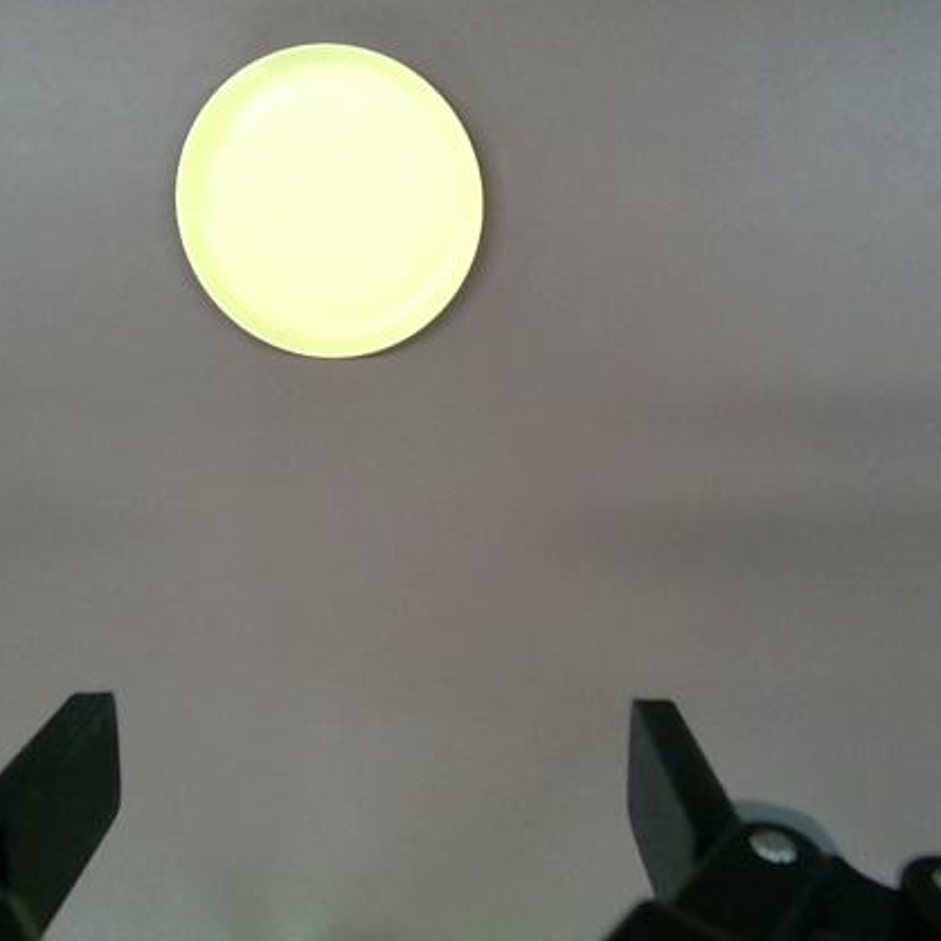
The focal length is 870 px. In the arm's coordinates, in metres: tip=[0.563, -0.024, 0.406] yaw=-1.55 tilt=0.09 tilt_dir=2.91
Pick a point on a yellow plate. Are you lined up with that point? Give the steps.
Yellow plate: at (327, 201)
Going straight down, the gripper lands at: (430, 370)
Offset right in the picture: about -0.062 m
Offset up in the picture: about 0.108 m
Picture right, in the arm's axes = (cos(yaw), sin(yaw)) = (cos(-1.55), sin(-1.55)) = (0.021, -1.000)
Picture up, in the arm's axes = (-sin(yaw), cos(yaw)) = (1.000, 0.021)
Move = offset right * picture right + offset up * picture up = -0.062 * (0.021, -1.000) + 0.108 * (1.000, 0.021) = (0.107, 0.064) m
Goal = tip + move = (0.563, -0.024) + (0.107, 0.064) = (0.670, 0.040) m
Distance to move = sqrt(0.107^2 + 0.064^2) = 0.125 m
Lined up (within 0.02 m)? 0.125 >= 0.02, so no
